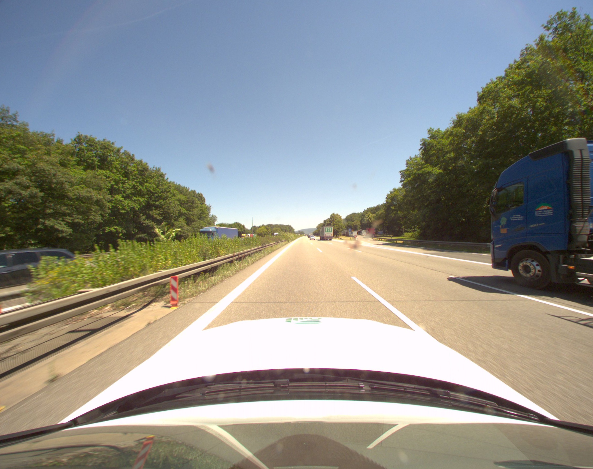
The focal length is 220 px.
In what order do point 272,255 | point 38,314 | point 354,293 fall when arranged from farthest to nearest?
point 272,255 → point 354,293 → point 38,314

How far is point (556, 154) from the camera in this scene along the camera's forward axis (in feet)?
18.0

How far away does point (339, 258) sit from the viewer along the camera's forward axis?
14465 mm

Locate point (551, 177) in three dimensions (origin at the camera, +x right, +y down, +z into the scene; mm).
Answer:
(6390, -1396, 5655)

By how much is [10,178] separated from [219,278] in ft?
115

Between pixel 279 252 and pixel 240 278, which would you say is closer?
pixel 240 278

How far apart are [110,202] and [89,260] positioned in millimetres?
42273

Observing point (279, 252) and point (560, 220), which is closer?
point (560, 220)

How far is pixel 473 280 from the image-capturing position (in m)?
7.17

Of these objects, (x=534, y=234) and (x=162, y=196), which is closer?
(x=534, y=234)

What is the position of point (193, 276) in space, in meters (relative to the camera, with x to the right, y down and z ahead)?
(-3.25, 1.31, 6.71)

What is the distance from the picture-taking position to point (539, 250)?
19.1ft

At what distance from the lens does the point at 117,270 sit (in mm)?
5641

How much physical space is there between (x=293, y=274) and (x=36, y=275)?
22.0 ft

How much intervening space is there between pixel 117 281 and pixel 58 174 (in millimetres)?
35234

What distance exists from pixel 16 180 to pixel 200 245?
105ft

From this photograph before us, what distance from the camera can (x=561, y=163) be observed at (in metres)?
5.34

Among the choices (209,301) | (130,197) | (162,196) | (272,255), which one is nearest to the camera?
(209,301)

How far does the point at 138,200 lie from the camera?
40815mm

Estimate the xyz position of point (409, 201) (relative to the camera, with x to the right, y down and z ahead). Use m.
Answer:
(18.50, -5.31, 37.60)

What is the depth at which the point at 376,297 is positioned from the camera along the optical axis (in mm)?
5395

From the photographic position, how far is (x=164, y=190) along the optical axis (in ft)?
161

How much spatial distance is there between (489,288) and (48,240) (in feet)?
165
